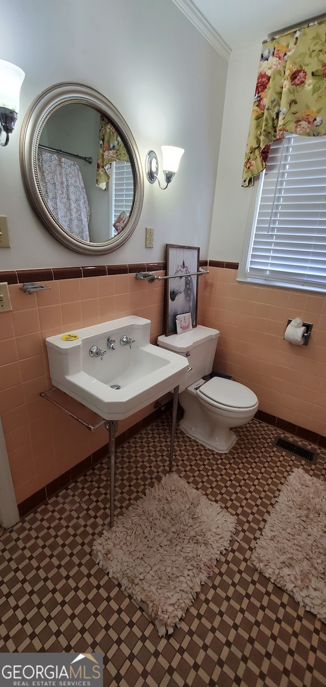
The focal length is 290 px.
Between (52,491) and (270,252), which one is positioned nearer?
(52,491)

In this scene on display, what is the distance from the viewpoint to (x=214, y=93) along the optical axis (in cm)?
187

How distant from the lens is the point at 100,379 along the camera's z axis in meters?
1.48

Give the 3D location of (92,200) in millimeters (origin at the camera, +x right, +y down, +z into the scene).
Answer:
(-325, -661, 1345)

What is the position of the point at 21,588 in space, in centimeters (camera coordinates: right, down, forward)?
(-57, 99, 117)

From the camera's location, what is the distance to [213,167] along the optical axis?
6.73 ft

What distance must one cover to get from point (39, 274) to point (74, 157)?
0.52 metres

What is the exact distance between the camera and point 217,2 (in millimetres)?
1481

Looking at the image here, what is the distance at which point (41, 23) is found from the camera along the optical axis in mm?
1017

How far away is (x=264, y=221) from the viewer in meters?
1.96

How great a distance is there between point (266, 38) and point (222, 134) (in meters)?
0.49

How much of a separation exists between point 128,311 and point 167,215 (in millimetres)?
653

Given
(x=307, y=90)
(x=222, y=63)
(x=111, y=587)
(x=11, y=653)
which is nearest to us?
(x=11, y=653)

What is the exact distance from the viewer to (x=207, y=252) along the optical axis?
226cm

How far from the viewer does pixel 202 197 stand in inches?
80.3

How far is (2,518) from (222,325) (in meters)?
1.83

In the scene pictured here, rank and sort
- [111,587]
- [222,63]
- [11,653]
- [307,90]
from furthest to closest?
1. [222,63]
2. [307,90]
3. [111,587]
4. [11,653]

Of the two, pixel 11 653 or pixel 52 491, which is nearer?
pixel 11 653

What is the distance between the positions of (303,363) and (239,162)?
143cm

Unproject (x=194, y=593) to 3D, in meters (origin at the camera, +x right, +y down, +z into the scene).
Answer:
(0.13, 1.01, 1.18)

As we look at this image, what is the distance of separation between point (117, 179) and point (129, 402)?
3.57 feet

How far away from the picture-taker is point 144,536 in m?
1.37
